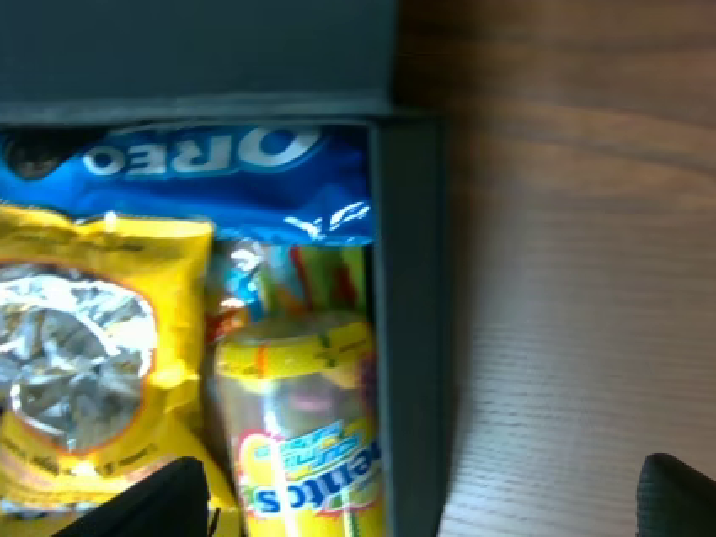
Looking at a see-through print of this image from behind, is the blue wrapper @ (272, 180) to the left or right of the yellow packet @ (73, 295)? left
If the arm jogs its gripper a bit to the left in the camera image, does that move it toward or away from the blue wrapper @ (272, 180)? toward
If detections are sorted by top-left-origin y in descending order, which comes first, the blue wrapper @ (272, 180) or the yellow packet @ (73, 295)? the yellow packet
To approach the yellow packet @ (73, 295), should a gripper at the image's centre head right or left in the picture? left
